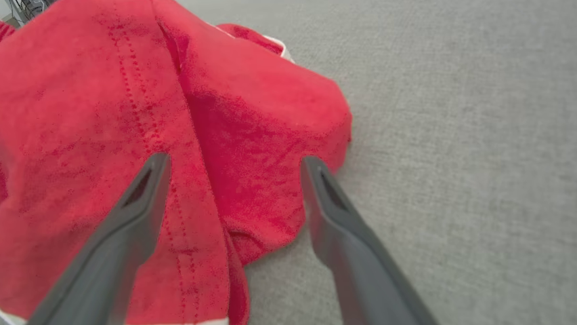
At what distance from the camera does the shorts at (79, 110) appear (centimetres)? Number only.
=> 11
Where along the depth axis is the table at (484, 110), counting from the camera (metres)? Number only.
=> 0.17
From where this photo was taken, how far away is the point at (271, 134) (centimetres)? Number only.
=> 12
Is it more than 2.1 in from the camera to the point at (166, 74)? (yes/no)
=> yes
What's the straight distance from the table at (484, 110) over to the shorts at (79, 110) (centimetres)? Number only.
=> 17
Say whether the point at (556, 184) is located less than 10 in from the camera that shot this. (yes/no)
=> yes
